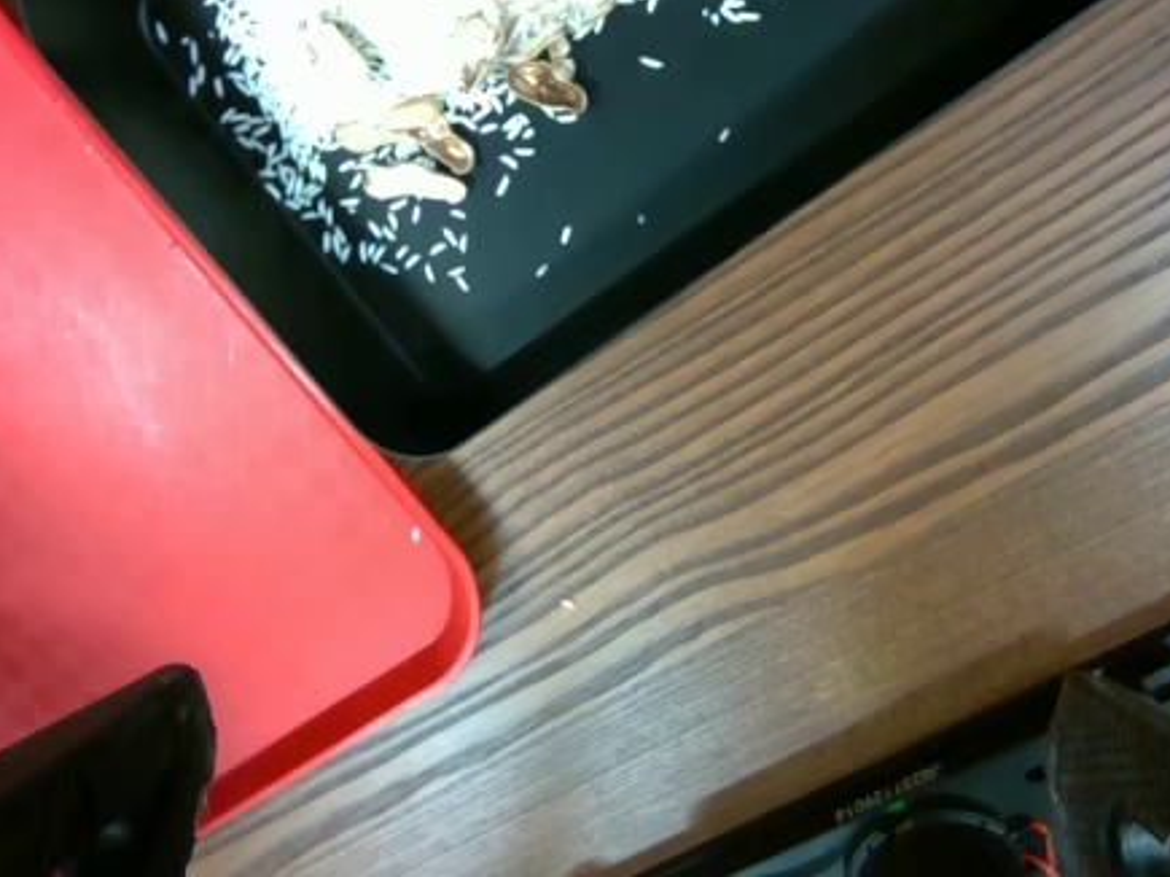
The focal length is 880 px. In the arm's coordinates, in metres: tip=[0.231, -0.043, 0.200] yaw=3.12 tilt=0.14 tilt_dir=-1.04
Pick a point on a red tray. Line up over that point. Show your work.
Red tray: at (90, 504)
Where the gripper would land: (678, 302)
Error right in the image ~ -0.231 m
Error up in the image ~ -0.087 m
Image right, in the arm's axes = (cos(yaw), sin(yaw)) = (cos(3.12), sin(3.12)) = (-1.000, 0.022)
Image up, in the arm's axes = (-sin(yaw), cos(yaw)) = (-0.022, -1.000)
Move = error right * image right + error up * image up = -0.231 * (-1.000, 0.022) + (-0.087) * (-0.022, -1.000) = (0.233, 0.082) m
Goal = tip + move = (0.231, -0.043) + (0.233, 0.082) = (0.464, 0.039) m
Distance to move = sqrt(0.233**2 + 0.082**2) = 0.247 m
Lined up already (within 0.02 m)? 0.247 >= 0.02, so no
